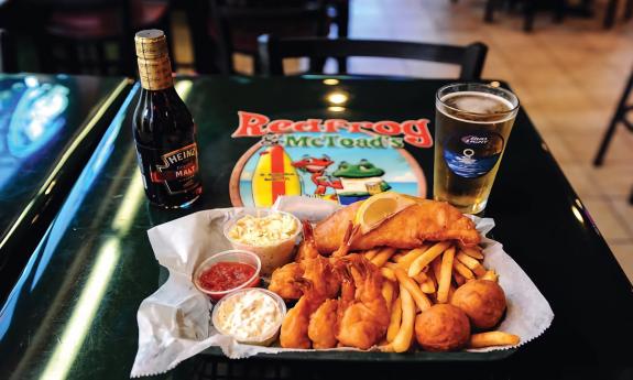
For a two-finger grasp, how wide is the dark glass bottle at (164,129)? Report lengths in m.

0.063 metres

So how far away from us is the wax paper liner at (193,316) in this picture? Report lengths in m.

0.766 metres

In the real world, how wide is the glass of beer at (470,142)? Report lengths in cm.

7.5 centimetres

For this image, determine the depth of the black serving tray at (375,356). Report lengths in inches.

27.7 inches

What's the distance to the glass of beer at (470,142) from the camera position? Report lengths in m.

0.871 metres

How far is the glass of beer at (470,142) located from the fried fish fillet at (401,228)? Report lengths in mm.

129 millimetres

